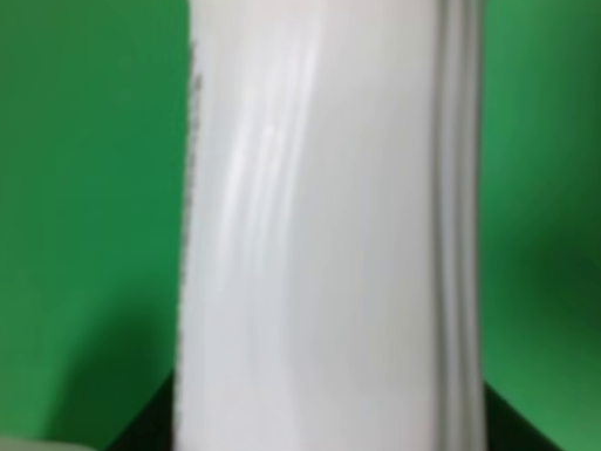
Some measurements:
- pixel column 519, row 116 camera range: 238 mm.
- pixel column 49, row 361 camera range: 307 mm.
- pixel column 594, row 400 camera range: 201 mm.
- pixel column 43, row 429 camera range: 295 mm.
- pixel column 137, row 98 camera range: 337 mm.
- pixel column 97, row 353 camera range: 297 mm.
- est. distance pixel column 28, row 38 to pixel column 97, row 353: 192 mm.
